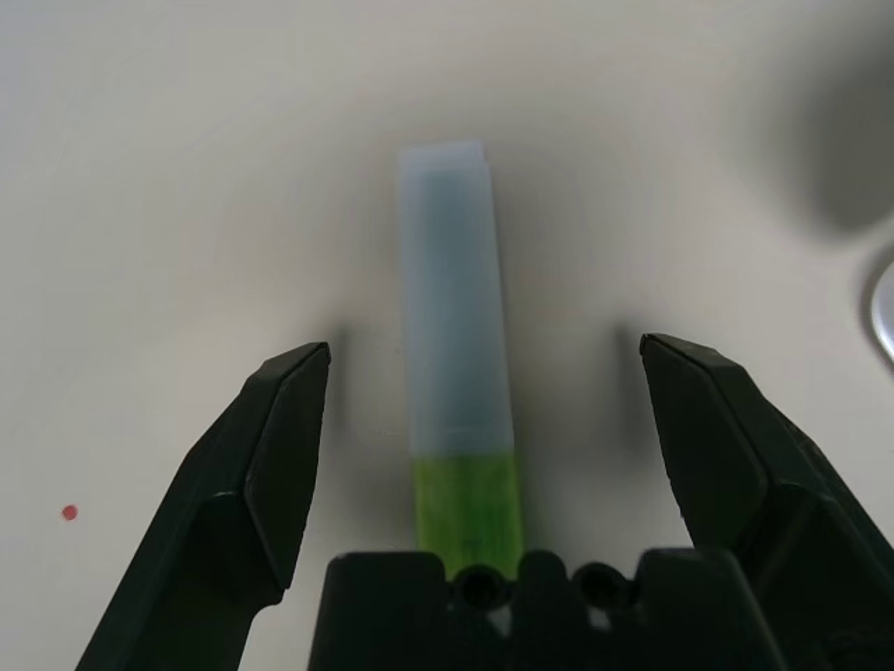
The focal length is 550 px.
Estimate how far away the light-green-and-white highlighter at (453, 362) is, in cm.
14.0
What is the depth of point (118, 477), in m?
0.147
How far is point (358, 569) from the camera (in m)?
0.066
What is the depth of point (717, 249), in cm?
13.5
